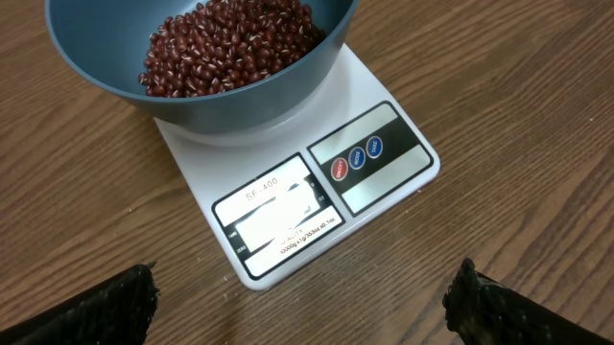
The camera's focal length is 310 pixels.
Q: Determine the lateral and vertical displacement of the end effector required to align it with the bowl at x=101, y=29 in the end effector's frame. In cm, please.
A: Left: 12.5 cm and up: 6.9 cm
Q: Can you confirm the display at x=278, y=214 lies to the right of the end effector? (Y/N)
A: N
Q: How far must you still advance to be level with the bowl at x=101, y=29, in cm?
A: 13.6 cm
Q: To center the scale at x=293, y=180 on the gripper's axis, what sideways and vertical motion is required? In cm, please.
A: Left: 0.9 cm and down: 2.2 cm
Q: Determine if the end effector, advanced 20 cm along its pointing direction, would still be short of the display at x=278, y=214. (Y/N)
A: N
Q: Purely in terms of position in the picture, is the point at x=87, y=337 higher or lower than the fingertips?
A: Lower
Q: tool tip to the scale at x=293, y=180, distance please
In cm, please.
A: 11.3 cm
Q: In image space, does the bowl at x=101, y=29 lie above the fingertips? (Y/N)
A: Y
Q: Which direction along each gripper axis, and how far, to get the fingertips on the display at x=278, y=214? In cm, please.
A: Left: 1.8 cm, down: 3.8 cm and forward: 9.6 cm
